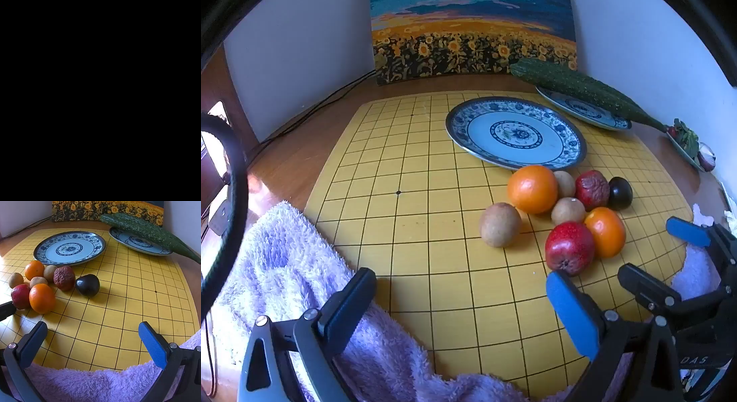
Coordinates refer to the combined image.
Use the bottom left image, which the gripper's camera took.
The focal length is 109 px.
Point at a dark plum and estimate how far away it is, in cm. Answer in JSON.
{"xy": [87, 285], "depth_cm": 12.5}
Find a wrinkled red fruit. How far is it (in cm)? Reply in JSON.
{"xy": [64, 278], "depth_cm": 12.8}
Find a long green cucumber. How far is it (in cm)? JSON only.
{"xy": [146, 232], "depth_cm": 20.5}
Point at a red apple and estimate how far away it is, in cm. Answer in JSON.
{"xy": [20, 296], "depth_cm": 10.8}
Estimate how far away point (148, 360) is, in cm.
8.8
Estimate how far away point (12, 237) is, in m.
0.338
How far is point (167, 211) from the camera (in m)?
0.325
